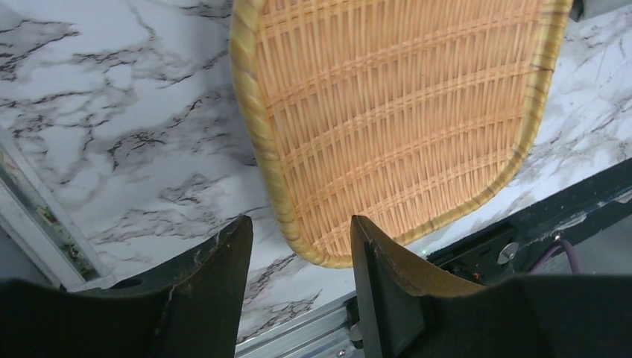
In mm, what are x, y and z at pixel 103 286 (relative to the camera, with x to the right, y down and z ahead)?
(-122, 59, 180)

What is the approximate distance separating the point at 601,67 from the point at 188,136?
0.332 metres

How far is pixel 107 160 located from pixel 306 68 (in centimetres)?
10.2

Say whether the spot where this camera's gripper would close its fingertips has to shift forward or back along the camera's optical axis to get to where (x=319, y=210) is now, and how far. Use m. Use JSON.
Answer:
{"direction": "forward", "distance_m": 0.046}

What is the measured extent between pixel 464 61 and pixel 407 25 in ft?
0.172

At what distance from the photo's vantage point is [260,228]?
20.4 centimetres

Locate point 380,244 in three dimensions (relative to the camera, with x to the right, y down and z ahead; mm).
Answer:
(20, 20, 106)

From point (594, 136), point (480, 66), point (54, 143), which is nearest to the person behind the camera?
point (54, 143)

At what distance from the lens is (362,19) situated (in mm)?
154

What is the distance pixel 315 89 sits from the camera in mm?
159

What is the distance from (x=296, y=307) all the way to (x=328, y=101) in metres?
0.170

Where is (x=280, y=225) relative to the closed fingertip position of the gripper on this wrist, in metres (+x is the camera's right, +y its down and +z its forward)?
(-0.014, 0.005, 0.030)

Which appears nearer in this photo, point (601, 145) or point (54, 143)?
point (54, 143)

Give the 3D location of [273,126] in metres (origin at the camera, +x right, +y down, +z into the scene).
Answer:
(-0.022, -0.026, 0.151)

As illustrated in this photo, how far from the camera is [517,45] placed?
19.8 centimetres

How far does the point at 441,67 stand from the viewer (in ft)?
0.631

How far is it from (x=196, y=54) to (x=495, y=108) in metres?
0.192

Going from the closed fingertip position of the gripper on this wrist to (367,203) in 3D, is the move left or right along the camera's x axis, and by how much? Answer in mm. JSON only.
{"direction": "right", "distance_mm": 40}

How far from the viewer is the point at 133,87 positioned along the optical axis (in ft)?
0.455

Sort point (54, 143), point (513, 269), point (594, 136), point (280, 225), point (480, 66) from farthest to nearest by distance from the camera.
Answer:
point (513, 269) > point (594, 136) > point (480, 66) > point (280, 225) > point (54, 143)

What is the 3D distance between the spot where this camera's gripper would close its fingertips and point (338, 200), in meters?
0.056

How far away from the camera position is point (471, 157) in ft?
0.769

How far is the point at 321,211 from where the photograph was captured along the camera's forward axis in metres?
0.196

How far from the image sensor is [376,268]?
9.3 cm

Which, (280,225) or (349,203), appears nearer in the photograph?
(280,225)

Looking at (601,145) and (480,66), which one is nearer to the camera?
(480,66)

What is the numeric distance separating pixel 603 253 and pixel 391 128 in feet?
1.715
